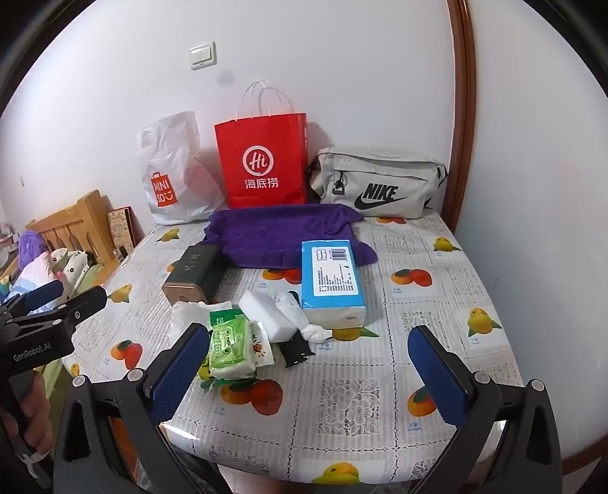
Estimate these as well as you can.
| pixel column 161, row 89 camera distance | 51.6 centimeters. |
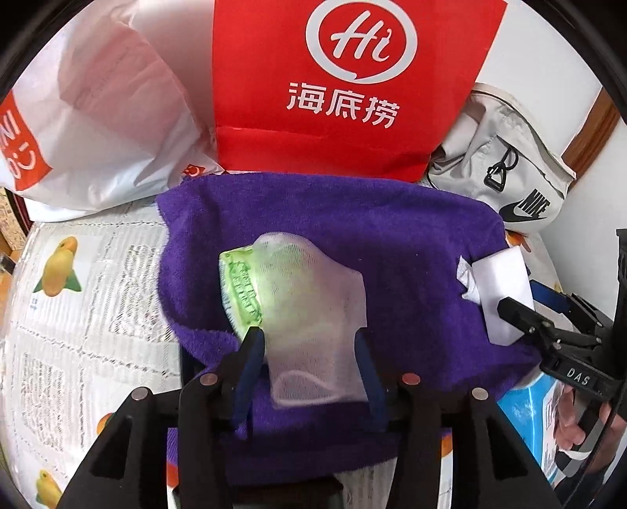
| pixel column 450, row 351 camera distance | 17.0 centimeters. |
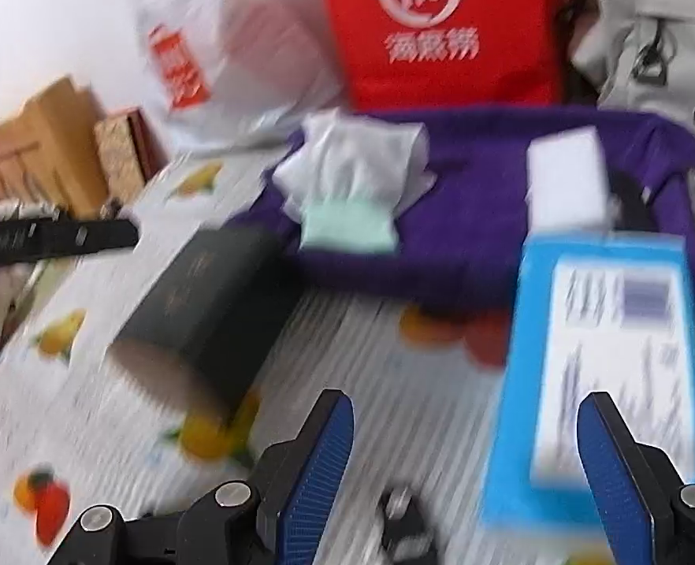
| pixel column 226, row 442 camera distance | 28.3 centimeters. |
